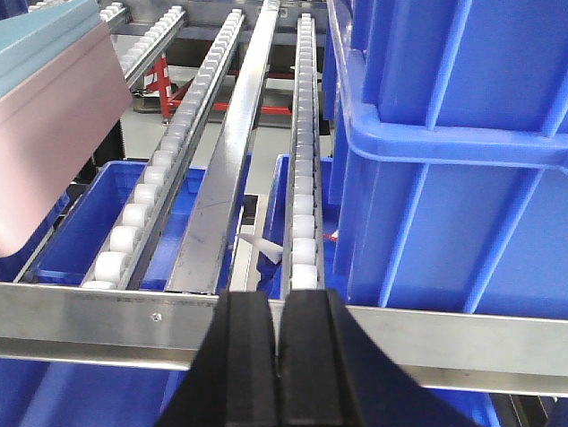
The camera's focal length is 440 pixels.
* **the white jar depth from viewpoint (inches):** No white jar in view.
* **depth reading for the pink box (inches):** 16
* **the surface at (487, 303) depth from viewpoint (inches):** 14
